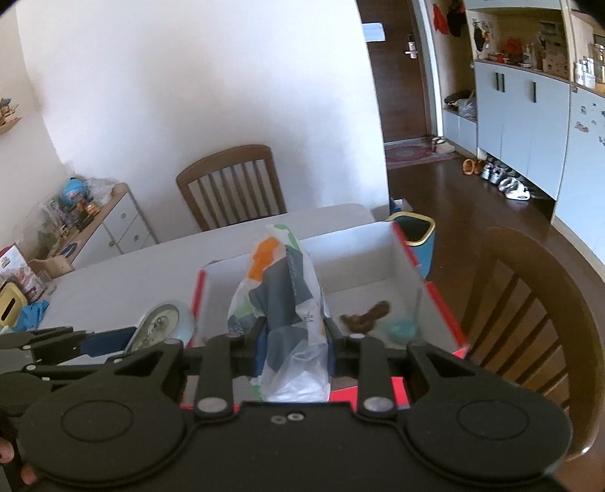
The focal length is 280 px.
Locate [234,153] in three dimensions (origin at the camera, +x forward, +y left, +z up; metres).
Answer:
(1.147, 0.271, 0.454)

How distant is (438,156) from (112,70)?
105.16 inches

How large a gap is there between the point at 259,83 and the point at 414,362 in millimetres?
1243

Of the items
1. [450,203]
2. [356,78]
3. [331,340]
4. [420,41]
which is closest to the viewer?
[331,340]

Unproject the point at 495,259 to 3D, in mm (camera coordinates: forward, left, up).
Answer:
(451, -389, -3)

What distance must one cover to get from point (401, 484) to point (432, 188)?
229.9 centimetres

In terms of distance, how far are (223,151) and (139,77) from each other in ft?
1.847

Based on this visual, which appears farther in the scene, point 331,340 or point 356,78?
point 356,78

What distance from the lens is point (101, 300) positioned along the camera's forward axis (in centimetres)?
59.1

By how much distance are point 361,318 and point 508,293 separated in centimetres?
34.4

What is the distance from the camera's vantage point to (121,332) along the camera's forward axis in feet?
0.629

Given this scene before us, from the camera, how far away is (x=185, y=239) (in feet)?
2.282

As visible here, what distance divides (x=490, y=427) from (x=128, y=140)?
1490 mm

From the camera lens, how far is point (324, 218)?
61.3cm

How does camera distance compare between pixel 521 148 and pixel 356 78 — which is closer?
pixel 356 78

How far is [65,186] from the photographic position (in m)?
1.064

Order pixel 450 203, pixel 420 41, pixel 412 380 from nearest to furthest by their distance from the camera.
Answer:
pixel 412 380, pixel 450 203, pixel 420 41

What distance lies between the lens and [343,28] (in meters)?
0.883

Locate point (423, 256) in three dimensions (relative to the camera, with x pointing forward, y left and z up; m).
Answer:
(1.214, -0.585, 0.008)

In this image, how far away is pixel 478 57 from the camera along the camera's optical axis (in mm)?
1477

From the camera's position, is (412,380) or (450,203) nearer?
(412,380)

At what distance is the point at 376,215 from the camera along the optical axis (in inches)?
59.30

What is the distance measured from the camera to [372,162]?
1303mm
